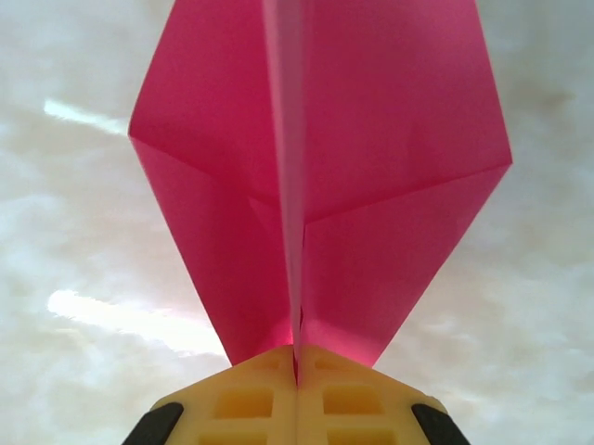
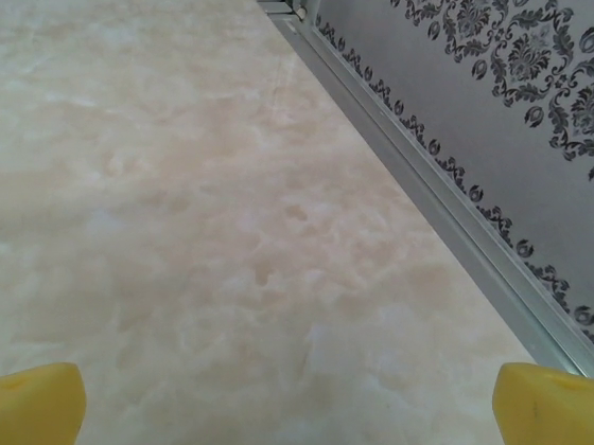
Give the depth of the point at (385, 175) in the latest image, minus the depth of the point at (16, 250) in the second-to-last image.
0.165m
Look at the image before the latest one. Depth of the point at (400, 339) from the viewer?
0.141m
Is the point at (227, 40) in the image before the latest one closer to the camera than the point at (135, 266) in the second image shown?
yes
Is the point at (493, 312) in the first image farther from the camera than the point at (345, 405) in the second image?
no
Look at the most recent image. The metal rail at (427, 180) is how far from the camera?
0.326m
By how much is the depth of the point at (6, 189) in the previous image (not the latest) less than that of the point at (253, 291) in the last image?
0.091m
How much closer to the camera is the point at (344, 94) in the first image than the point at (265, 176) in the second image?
0.160m
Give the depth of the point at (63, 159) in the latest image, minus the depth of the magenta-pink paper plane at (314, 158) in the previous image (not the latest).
0.134m
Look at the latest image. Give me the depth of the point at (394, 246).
0.253m
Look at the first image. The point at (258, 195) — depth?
0.106m
